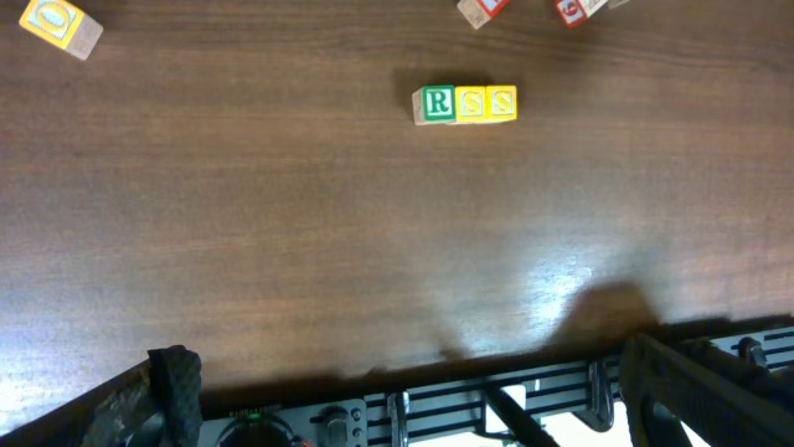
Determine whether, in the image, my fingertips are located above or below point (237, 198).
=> below
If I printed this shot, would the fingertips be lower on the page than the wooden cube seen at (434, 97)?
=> yes
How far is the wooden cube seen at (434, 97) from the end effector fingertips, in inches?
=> 11.7
